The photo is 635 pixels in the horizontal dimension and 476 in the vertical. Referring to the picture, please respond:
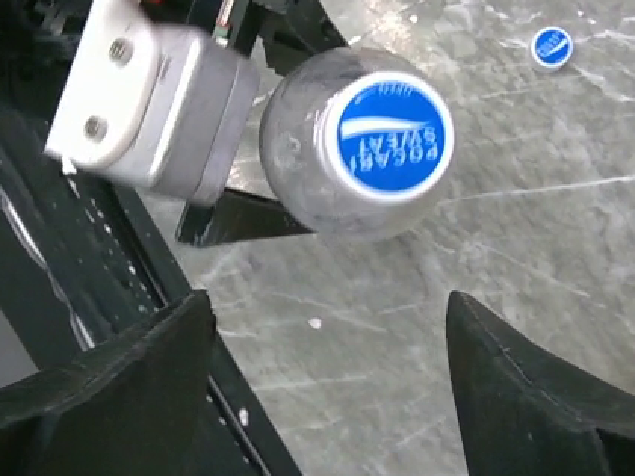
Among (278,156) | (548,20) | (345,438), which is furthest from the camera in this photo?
(345,438)

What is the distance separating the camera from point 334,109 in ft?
0.428

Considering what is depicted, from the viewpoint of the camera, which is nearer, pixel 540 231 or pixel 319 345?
pixel 540 231

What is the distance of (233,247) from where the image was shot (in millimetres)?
474

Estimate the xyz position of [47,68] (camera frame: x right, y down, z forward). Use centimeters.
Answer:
(-9.9, -6.2, 22.3)

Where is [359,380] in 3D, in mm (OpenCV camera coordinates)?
(33, 112, 468)

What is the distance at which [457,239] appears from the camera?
44.9 centimetres

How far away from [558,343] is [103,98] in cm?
39.5

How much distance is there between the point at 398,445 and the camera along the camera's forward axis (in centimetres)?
46.8

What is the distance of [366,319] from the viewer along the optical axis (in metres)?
0.464

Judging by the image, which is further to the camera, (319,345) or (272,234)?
(319,345)

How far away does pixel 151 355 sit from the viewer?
0.346 ft

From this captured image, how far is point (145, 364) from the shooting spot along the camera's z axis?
0.339ft

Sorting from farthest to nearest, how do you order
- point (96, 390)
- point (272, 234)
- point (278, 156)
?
1. point (272, 234)
2. point (278, 156)
3. point (96, 390)

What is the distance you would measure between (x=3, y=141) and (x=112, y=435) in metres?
0.474

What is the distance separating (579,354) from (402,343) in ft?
0.442

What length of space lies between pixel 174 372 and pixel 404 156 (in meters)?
0.066

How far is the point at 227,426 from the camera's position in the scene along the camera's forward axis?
0.488 m

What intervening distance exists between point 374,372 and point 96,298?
233 mm

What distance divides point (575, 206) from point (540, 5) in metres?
0.151

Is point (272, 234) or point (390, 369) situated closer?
point (272, 234)

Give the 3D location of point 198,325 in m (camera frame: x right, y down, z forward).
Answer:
(-0.027, 0.020, 0.137)

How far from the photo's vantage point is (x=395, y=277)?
18.02 inches
